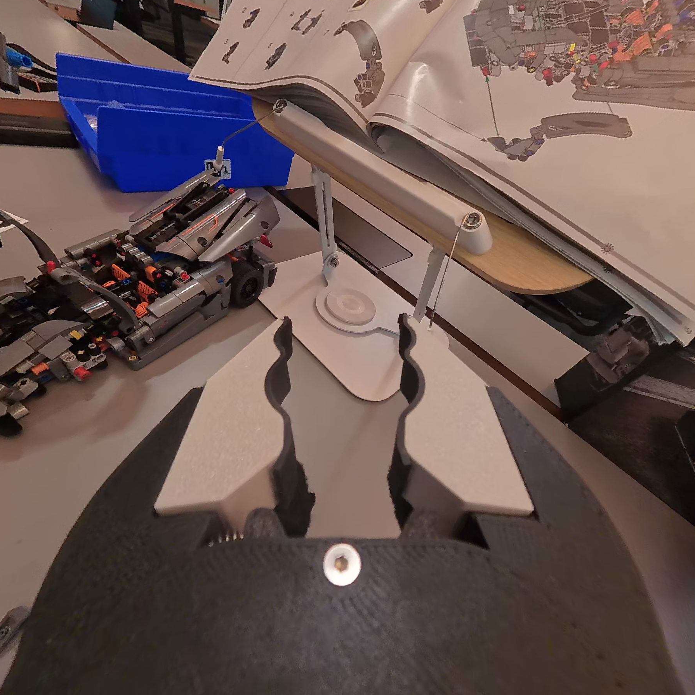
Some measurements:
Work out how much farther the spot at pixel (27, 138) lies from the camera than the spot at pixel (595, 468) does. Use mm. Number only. 129
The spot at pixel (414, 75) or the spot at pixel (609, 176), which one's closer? spot at pixel (609, 176)
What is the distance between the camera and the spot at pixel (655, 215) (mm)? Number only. 175
